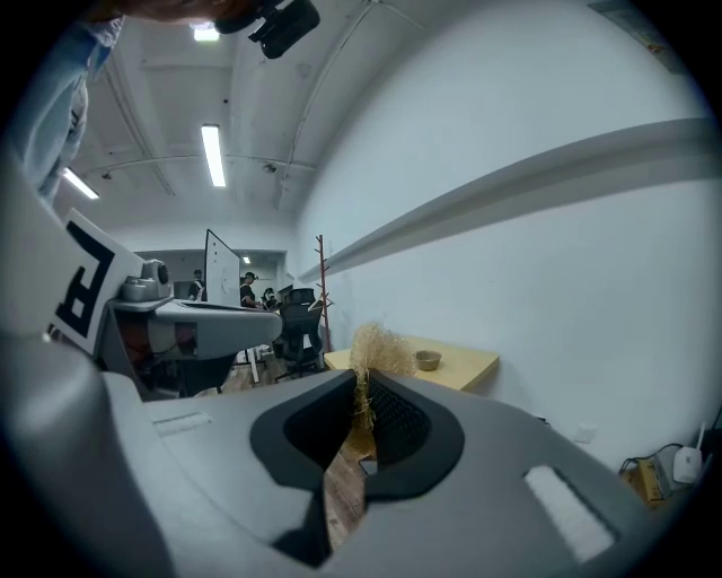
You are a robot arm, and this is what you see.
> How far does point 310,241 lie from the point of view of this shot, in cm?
241.9
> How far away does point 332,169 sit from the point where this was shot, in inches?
67.8
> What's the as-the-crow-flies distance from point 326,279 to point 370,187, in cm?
146.4
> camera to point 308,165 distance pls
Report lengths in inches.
87.2
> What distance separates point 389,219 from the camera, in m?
0.981
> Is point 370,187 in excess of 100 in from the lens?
No.
